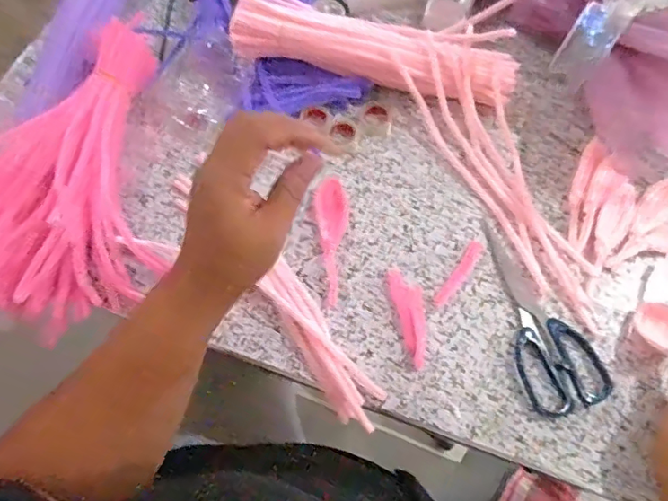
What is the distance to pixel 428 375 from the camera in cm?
44.7

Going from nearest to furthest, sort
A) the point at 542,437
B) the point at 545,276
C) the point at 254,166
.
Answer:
the point at 254,166 < the point at 542,437 < the point at 545,276

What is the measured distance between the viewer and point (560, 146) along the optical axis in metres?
0.53

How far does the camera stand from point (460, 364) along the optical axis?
0.45 metres

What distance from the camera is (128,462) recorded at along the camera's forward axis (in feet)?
1.11

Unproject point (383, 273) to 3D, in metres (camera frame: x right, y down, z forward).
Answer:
(0.047, 0.022, 0.485)

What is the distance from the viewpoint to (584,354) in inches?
17.69

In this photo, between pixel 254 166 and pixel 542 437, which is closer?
pixel 254 166

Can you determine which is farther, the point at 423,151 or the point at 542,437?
the point at 423,151

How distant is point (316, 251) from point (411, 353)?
13.0 centimetres

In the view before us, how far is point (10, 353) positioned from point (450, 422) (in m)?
0.39

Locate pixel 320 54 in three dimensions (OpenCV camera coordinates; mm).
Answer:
(-13, -205, 532)

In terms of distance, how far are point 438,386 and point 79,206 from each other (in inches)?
14.43

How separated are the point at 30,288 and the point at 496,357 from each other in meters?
0.41

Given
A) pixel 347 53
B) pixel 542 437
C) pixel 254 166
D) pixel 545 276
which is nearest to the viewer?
pixel 254 166

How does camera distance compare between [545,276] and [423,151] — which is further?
[423,151]

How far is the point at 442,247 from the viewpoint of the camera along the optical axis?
1.621 ft

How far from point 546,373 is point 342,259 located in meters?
0.20

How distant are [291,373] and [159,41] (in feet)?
1.34

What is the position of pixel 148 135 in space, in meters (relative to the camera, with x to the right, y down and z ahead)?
(-0.195, -0.121, 0.537)

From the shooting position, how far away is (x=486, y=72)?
52.1 centimetres

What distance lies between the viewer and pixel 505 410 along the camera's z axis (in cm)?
43.5

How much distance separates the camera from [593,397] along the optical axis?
17.11 inches
